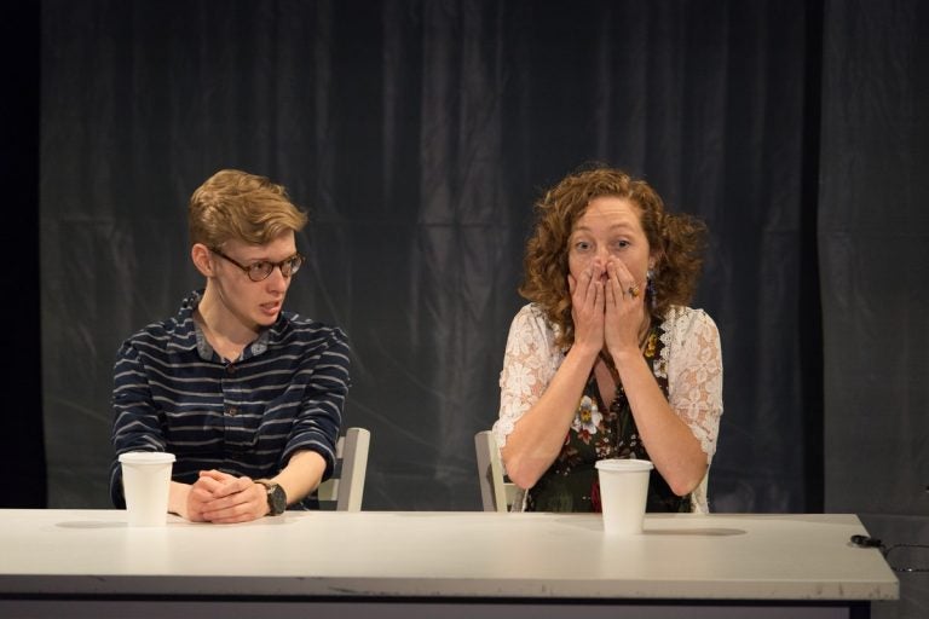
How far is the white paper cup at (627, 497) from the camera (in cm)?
625.4
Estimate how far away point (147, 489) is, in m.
6.308
